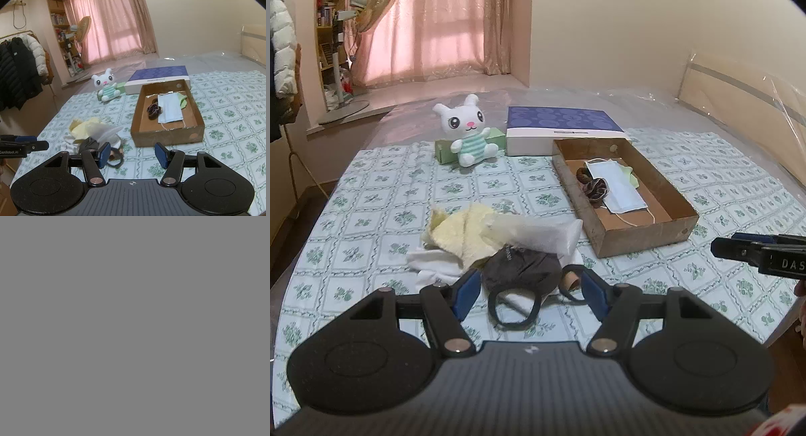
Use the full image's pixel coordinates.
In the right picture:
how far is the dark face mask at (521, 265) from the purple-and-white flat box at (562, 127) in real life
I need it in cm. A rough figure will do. The segment joining the purple-and-white flat box at (562, 127) and the dark face mask at (521, 265) has a length of 49 centimeters.
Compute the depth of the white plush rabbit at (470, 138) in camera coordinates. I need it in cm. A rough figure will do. The distance from the camera to the white plush rabbit at (470, 138) is 58 centimeters.
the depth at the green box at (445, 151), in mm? Relative to the camera, the green box at (445, 151) sits at a depth of 606 millimeters.
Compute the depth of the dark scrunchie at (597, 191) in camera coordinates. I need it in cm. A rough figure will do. From the viewpoint of this photo, the dark scrunchie at (597, 191) is 50 centimeters away.
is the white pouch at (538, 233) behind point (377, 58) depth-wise No.
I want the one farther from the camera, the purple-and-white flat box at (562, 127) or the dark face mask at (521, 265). Between the purple-and-white flat box at (562, 127) and the dark face mask at (521, 265), the more distant from the lens is the purple-and-white flat box.
